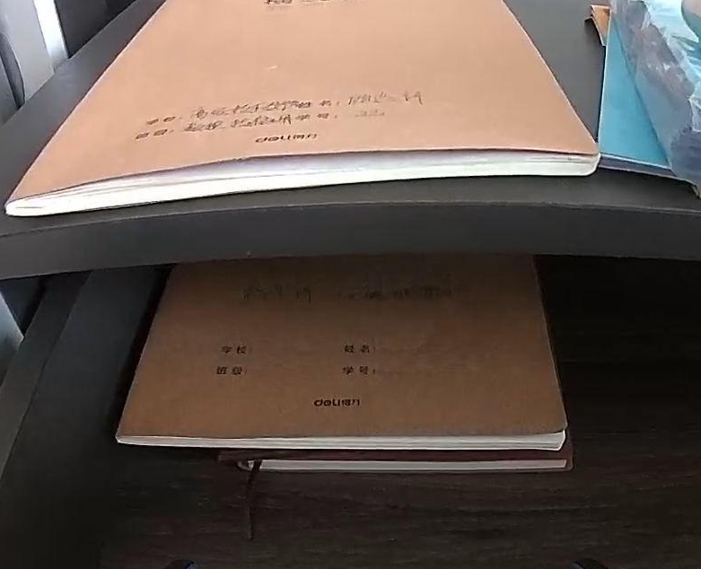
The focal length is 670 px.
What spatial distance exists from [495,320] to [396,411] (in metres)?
0.067

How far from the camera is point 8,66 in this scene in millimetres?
416

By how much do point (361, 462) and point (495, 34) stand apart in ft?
0.615

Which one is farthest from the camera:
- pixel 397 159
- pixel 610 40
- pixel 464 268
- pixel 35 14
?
pixel 35 14

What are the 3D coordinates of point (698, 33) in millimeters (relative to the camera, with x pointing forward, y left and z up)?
(173, -103, 81)

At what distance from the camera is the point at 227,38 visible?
0.931ft

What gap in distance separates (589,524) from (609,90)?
16.8 cm

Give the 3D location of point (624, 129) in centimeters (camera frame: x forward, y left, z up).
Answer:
(19.7, -8.6, 5.2)

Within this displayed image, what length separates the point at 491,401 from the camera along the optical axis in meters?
0.257

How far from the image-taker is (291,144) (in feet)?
0.626

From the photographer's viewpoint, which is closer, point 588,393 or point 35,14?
point 588,393

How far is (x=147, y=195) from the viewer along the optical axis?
0.189 m

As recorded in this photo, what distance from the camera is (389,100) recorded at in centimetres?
21.3

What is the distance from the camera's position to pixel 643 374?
29.1cm

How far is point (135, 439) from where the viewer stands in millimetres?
260

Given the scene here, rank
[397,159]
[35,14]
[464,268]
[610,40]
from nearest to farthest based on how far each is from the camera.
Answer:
1. [397,159]
2. [610,40]
3. [464,268]
4. [35,14]

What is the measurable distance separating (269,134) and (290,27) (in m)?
0.113

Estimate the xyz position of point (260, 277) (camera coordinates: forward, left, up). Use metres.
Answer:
(0.327, 0.044, 0.004)

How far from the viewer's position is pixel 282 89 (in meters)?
0.229

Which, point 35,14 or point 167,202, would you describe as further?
point 35,14

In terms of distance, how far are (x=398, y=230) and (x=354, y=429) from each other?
0.100 m

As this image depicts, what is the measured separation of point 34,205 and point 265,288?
144 millimetres
